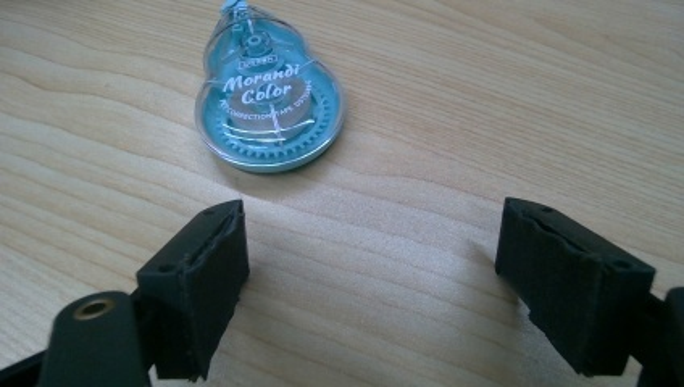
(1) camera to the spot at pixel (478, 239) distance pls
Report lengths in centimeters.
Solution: 11.0 centimeters.
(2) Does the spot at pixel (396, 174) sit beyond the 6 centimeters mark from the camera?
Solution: Yes.
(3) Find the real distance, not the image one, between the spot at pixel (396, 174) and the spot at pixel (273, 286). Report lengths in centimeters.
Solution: 5.5 centimeters.
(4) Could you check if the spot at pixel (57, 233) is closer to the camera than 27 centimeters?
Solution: Yes.
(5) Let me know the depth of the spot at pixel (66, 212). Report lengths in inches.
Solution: 4.5 inches.
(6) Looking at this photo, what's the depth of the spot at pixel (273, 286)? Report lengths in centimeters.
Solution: 10.3 centimeters.
